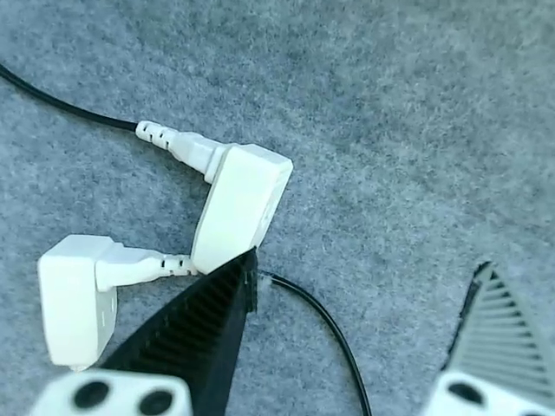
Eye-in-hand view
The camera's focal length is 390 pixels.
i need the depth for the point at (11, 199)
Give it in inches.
~6.6 inches
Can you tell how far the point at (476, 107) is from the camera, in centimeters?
~14.7 centimeters
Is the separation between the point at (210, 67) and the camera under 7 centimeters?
no
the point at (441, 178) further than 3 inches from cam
yes
